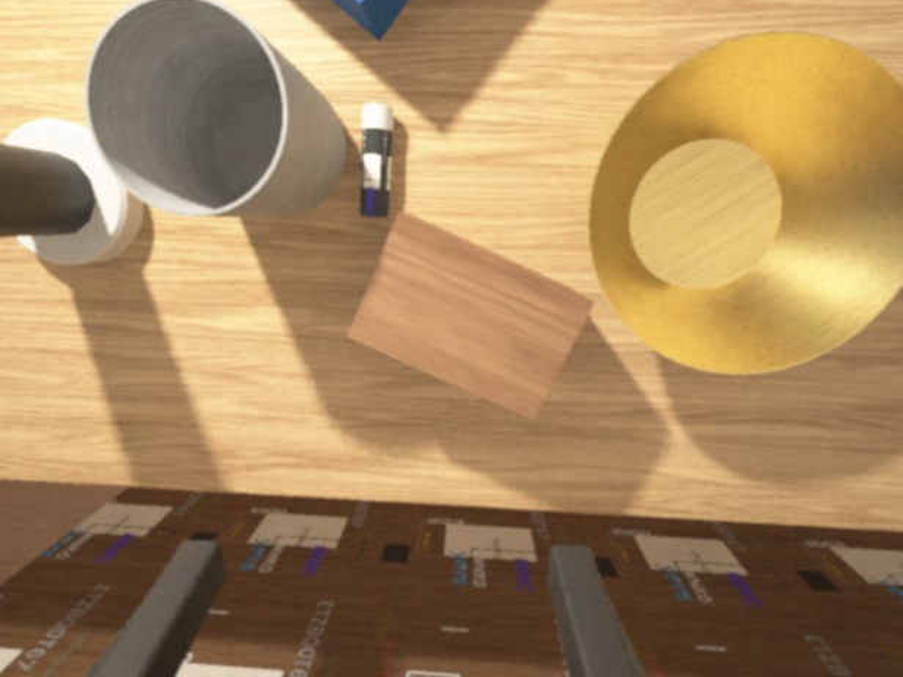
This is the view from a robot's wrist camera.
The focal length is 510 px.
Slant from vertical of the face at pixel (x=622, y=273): 34 deg
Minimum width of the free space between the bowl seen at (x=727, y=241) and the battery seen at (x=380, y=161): 123 mm
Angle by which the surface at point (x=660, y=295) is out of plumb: 35 deg
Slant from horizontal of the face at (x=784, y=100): 56 deg
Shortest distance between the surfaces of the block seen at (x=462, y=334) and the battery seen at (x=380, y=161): 13 mm
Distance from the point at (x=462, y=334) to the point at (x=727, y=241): 180 mm
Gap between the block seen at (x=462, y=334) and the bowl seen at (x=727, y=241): 6 mm
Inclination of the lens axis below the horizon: 77 deg
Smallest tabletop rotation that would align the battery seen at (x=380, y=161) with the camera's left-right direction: 86 deg
